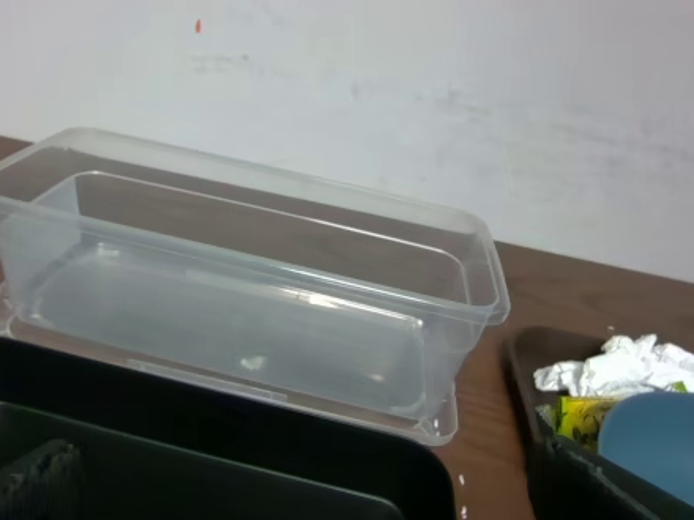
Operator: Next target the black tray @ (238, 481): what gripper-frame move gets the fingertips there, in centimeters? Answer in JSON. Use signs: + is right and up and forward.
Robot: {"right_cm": -3.4, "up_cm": -14.6, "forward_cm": 13.1}
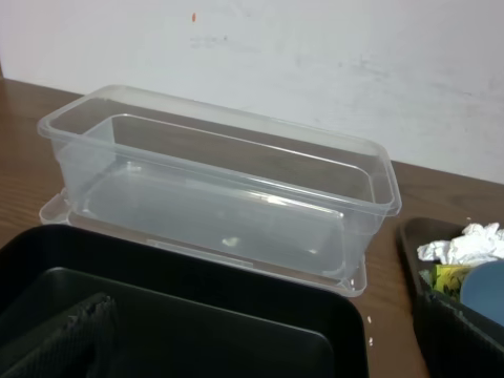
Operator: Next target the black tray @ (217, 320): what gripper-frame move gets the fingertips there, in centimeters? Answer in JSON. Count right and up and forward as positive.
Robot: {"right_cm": -3.7, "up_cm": -14.5, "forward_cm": 13.1}
